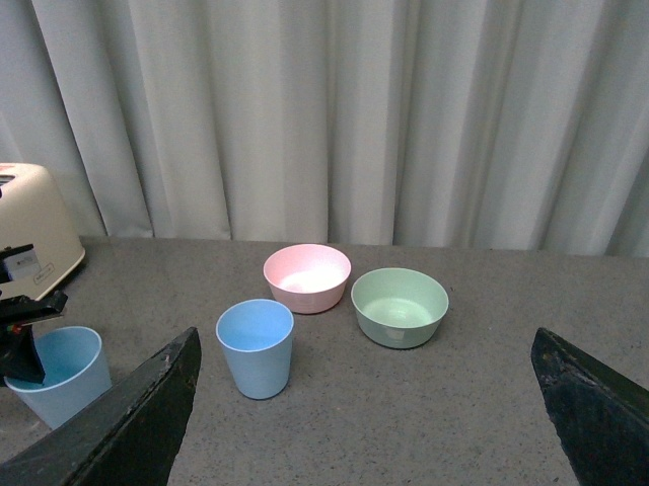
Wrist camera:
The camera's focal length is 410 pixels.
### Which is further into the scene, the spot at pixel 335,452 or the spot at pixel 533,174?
spot at pixel 533,174

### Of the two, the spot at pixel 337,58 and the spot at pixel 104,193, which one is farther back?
spot at pixel 104,193

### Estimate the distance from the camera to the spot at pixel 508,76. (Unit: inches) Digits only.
23.4

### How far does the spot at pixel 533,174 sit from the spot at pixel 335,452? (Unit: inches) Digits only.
20.4

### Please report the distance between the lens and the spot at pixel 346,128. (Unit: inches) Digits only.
24.7

